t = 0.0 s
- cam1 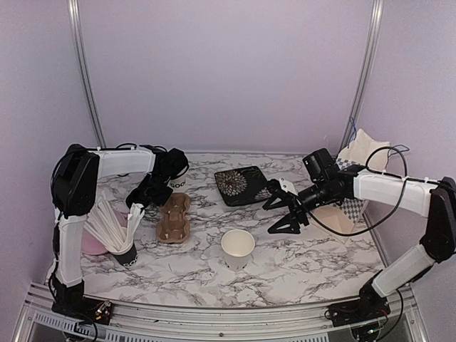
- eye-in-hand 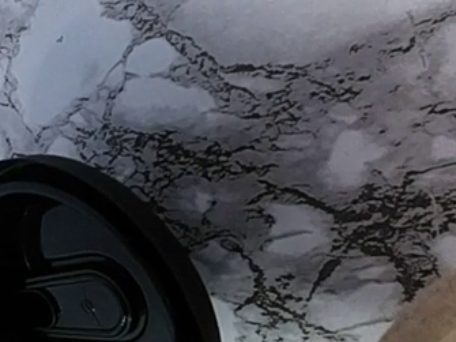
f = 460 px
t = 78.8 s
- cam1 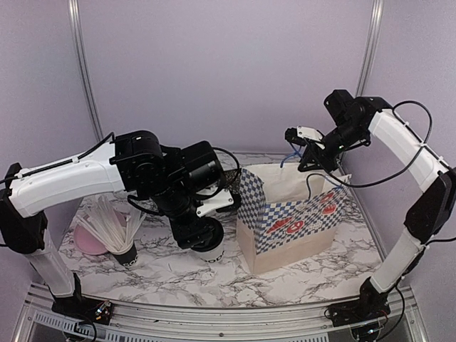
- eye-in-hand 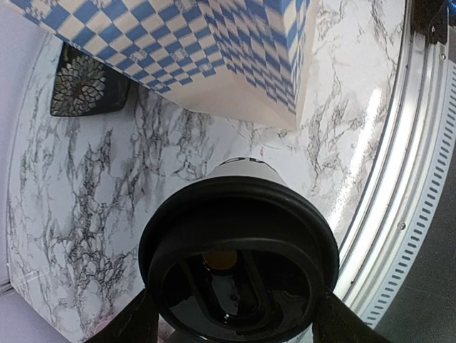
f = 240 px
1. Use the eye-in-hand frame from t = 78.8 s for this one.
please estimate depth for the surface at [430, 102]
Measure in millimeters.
The surface at [430, 102] has a depth from the camera of 258 mm.
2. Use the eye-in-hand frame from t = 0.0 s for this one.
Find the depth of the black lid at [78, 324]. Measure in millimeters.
The black lid at [78, 324] lies at roughly 125 mm from the camera.
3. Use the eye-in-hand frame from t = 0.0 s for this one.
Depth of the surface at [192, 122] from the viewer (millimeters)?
From the lens, the surface at [192, 122] is about 124 mm away.
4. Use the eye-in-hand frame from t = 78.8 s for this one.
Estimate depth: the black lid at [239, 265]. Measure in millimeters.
The black lid at [239, 265] has a depth from the camera of 82 mm.
